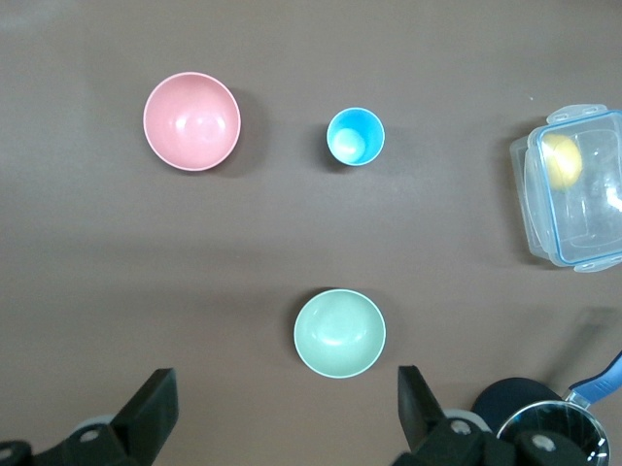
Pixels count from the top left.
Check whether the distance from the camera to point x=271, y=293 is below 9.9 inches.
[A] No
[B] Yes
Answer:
A
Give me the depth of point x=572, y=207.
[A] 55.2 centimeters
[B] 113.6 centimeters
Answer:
A
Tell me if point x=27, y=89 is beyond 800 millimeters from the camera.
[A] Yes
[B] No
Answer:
B
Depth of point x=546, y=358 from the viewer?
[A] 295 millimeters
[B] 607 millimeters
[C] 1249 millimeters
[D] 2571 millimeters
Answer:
B
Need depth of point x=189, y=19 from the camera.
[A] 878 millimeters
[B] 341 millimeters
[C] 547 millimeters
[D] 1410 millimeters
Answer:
C
